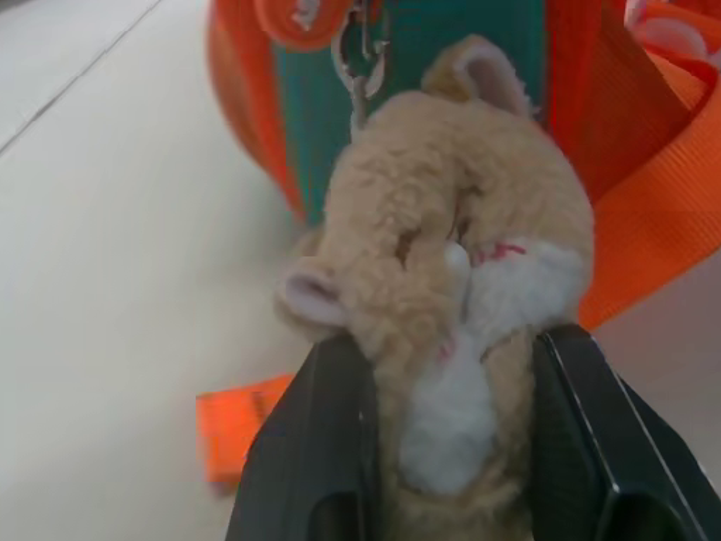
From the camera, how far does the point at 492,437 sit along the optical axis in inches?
2.80

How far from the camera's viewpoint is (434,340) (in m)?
0.07

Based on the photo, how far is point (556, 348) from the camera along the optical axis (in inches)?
2.86

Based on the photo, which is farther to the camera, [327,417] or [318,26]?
[318,26]

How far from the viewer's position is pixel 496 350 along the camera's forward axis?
0.07 m

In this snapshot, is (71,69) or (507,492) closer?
(507,492)

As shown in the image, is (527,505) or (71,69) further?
(71,69)

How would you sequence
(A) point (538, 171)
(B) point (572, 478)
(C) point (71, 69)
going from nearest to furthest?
(B) point (572, 478) → (A) point (538, 171) → (C) point (71, 69)

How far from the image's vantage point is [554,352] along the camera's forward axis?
0.07 meters

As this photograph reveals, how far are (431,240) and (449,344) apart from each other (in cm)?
1.5

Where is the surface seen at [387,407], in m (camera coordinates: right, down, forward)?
(0.004, 0.018, 0.072)

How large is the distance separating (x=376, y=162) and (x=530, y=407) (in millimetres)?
41

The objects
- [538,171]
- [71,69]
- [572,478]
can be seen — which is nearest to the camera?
[572,478]

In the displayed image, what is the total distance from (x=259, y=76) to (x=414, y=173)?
0.191 ft

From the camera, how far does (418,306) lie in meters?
0.07

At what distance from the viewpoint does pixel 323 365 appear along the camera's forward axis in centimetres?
7.2

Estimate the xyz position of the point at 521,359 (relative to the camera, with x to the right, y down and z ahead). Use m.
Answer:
(0.022, 0.012, 0.075)

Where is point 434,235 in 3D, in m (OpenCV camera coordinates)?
(0.011, -0.005, 0.079)

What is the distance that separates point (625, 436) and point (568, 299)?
2.4cm

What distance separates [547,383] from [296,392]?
0.104ft

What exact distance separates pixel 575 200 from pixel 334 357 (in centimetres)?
4.4

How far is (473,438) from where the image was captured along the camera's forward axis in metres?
0.07

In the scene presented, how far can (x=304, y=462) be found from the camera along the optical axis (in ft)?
0.20
